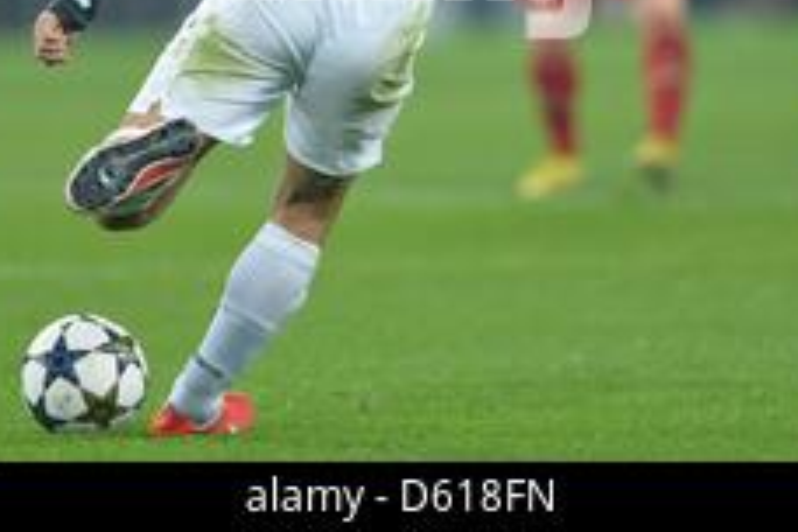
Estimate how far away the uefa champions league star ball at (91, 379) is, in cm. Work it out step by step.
Edges: (18, 372), (149, 372)
Real size ~ 30.3 cm
Apparent size = 149 - 18 = 131 px
Focal length ~ 7380 px
Distance = focal length * real size / apparent size = 7380 * 30.3 / 131 = 1707.0 cm
